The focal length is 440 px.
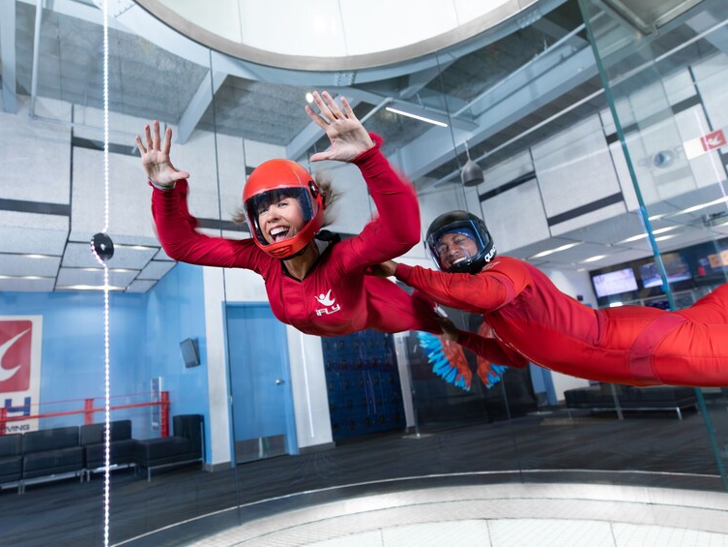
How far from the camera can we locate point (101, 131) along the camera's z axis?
376 centimetres

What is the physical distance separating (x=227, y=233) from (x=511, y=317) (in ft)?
10.4

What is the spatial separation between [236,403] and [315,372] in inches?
40.4

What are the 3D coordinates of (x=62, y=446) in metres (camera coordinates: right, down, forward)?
(-2.55, 1.46, 3.53)

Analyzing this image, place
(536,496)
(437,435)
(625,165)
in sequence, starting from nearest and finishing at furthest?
(536,496) → (437,435) → (625,165)

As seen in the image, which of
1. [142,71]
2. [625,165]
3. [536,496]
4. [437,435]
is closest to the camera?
[536,496]

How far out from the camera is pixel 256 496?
144 inches

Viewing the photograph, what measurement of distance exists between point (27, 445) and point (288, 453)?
2.22 meters

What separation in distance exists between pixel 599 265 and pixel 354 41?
523cm

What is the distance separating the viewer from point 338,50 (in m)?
4.32

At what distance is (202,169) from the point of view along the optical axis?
13.7ft

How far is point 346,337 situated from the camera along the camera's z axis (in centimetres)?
471

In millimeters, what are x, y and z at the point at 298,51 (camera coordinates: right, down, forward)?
(-645, -2131, 4229)

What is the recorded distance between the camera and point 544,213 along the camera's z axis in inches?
255

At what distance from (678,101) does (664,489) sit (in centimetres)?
267

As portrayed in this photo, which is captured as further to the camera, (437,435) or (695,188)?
(437,435)

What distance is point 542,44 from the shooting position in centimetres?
513

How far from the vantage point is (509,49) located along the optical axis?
5092 millimetres

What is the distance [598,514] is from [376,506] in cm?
147

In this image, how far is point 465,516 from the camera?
3166 mm

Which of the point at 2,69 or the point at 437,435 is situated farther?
the point at 437,435

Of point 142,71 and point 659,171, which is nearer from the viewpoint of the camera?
point 659,171

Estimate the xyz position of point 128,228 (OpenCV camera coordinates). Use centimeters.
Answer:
(-206, -39, 369)
